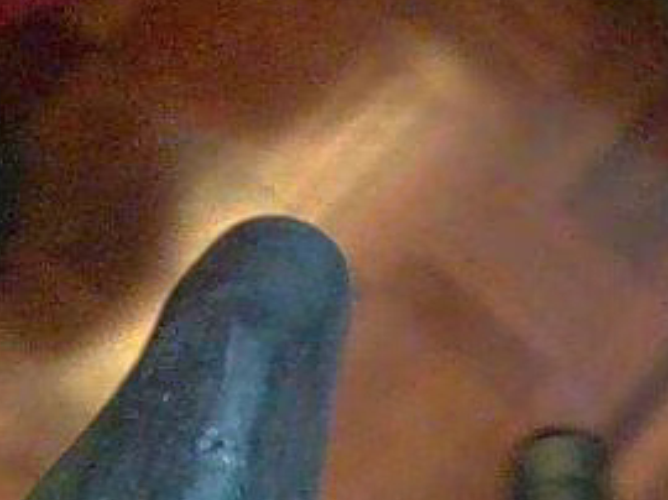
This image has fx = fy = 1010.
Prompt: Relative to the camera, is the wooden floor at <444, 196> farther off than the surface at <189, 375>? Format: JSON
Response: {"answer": true}

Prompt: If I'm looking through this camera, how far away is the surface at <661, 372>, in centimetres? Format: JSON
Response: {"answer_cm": 65.3}

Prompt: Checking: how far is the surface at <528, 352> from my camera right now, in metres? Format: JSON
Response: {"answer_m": 0.663}

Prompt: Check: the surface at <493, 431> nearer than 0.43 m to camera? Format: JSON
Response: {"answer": false}

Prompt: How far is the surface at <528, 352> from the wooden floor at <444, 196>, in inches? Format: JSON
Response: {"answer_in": 4.8}

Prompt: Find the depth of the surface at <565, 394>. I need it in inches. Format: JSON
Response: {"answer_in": 25.8}

